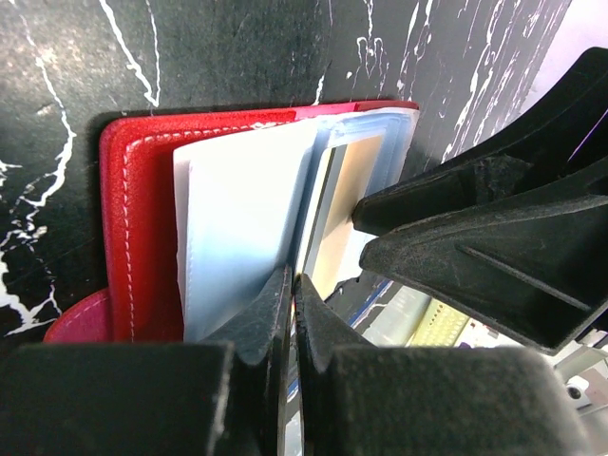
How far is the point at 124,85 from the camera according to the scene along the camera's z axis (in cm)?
7.2

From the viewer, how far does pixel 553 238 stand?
0.130 m

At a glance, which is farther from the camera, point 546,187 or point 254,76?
point 546,187

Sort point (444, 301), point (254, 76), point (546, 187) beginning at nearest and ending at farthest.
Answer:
point (254, 76)
point (546, 187)
point (444, 301)

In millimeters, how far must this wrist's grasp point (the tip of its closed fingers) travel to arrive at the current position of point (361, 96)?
78

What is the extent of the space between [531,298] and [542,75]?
61.1 cm

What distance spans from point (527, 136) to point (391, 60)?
0.065m

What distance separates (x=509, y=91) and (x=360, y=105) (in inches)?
15.40

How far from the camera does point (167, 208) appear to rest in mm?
90

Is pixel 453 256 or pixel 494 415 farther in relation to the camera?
pixel 453 256

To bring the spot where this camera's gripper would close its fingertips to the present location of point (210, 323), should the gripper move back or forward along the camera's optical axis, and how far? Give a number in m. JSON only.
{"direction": "back", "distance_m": 0.031}

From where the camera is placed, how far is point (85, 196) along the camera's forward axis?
2.98 inches

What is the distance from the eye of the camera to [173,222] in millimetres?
94

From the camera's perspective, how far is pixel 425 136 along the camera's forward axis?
24.6cm

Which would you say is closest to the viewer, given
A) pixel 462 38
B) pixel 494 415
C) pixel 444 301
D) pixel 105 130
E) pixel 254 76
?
pixel 494 415

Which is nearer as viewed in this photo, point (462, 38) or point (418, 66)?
point (418, 66)

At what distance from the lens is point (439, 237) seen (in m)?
0.135

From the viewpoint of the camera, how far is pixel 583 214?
4.88 inches

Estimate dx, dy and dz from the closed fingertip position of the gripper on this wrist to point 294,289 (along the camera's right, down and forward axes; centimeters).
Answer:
(0.1, 0.1, -2.1)

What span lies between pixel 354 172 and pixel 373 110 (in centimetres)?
2.7

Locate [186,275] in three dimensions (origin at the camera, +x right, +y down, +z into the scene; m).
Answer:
(-0.030, 0.012, 0.100)

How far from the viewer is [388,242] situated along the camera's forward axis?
0.139 meters

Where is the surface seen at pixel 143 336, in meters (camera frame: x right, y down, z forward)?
(-0.043, 0.030, 0.103)

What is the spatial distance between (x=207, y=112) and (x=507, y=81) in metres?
0.417

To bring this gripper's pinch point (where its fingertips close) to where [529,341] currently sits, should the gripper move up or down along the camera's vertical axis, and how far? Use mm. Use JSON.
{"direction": "down", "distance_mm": 23}

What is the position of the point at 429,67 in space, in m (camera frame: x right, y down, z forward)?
(0.071, -0.086, 0.197)
